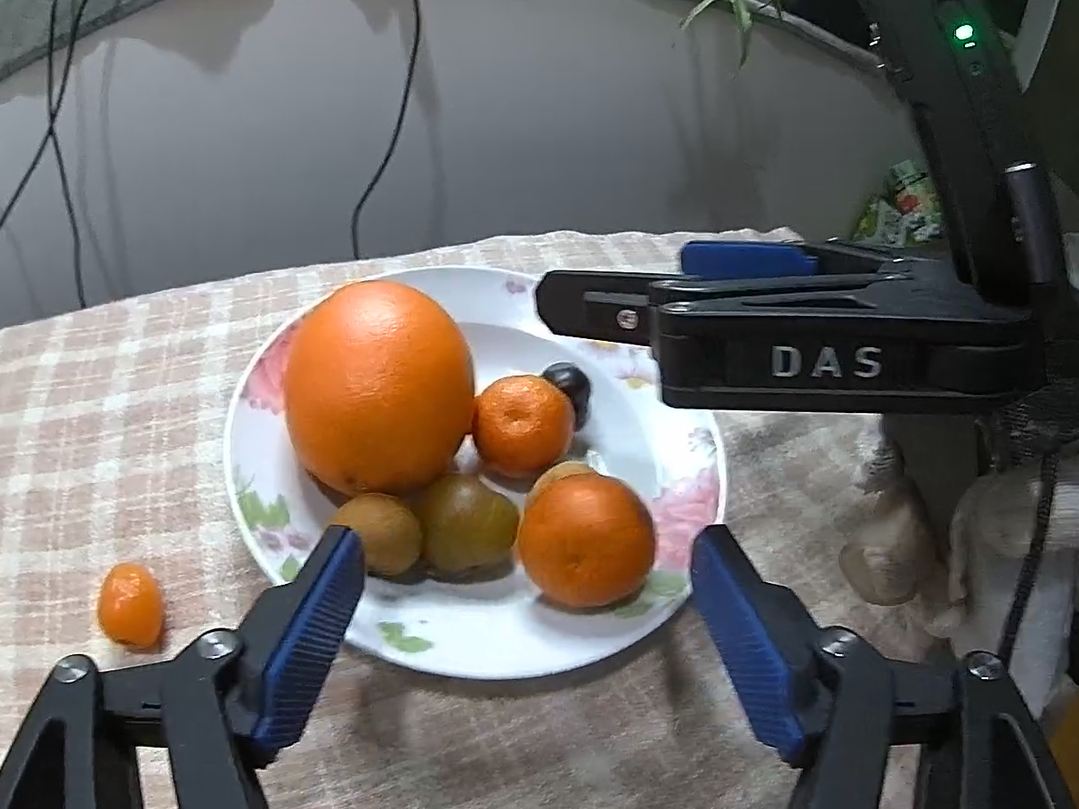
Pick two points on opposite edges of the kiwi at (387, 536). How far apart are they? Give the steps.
Physical size ~ 2.6 cm
Edge pixels: (356, 496), (411, 567)
Size in the image = sqrt((411 - 356)**2 + (567 - 496)**2) = 90 px
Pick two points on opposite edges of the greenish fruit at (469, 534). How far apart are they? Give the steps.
Physical size ~ 3.1 cm
Edge pixels: (467, 475), (471, 573)
Size in the image = sqrt((471 - 467)**2 + (573 - 475)**2) = 98 px
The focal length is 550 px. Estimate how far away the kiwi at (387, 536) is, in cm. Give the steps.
Distance from the camera = focal length * physical size / size in the image = 550 * 2.6 / 90 = 15.9 cm
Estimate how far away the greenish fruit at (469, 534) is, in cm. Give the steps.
Distance from the camera = focal length * physical size / size in the image = 550 * 3.1 / 98 = 17.4 cm
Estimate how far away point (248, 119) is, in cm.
33.9
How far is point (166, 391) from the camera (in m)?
0.208
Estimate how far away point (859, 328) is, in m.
0.086
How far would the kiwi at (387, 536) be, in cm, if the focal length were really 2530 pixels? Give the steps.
Distance from the camera = focal length * physical size / size in the image = 2530 * 2.6 / 90 = 73.1 cm
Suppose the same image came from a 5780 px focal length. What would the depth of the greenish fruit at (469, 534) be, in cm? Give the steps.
Distance from the camera = focal length * physical size / size in the image = 5780 * 3.1 / 98 = 182.8 cm
